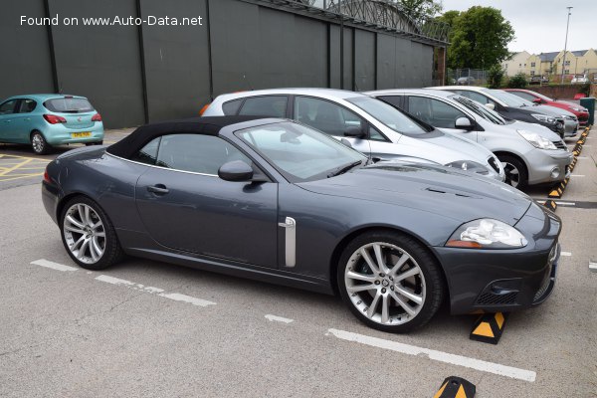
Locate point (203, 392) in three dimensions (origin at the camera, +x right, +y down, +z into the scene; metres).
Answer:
(-0.51, 1.04, 2.82)

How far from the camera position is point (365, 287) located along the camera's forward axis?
3449 mm

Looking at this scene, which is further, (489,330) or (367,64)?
(367,64)

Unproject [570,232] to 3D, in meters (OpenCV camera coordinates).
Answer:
(3.00, 0.37, 5.81)

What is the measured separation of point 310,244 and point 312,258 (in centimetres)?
10

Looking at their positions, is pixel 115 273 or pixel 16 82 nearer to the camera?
pixel 115 273

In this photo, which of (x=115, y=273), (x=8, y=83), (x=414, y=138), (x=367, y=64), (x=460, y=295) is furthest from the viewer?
(x=367, y=64)

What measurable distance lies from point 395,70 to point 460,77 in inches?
807

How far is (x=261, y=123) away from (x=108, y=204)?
1463mm

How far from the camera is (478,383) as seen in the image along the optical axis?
9.38 feet

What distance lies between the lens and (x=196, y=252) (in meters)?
4.13

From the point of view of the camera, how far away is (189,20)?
21703mm

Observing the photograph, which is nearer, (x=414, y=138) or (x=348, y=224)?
(x=348, y=224)

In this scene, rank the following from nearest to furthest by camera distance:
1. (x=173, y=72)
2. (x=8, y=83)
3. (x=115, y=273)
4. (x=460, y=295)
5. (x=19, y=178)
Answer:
(x=460, y=295) < (x=115, y=273) < (x=19, y=178) < (x=8, y=83) < (x=173, y=72)

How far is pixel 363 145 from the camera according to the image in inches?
241

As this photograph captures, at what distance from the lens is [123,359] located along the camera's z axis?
3.17 m

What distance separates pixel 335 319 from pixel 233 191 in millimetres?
1184

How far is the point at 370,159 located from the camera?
185 inches

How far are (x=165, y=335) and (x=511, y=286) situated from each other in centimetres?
221

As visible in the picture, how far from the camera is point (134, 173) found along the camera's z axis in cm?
443

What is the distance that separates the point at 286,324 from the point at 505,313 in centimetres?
152

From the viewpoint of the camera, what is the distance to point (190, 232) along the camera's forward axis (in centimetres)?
410

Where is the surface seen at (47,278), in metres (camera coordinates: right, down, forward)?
(-2.18, 0.69, 4.57)
